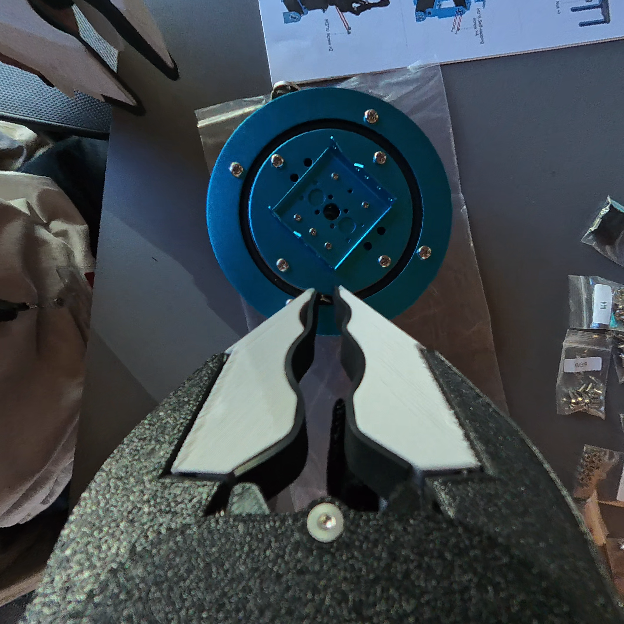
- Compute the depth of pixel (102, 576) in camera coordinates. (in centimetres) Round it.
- approximately 5 centimetres
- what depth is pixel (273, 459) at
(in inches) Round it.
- approximately 3 inches
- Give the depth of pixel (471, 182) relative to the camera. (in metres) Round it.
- approximately 0.23 metres
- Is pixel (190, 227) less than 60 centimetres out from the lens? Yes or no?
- yes
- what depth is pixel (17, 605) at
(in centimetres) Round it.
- approximately 100 centimetres
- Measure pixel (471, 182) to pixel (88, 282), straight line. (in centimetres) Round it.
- approximately 39 centimetres
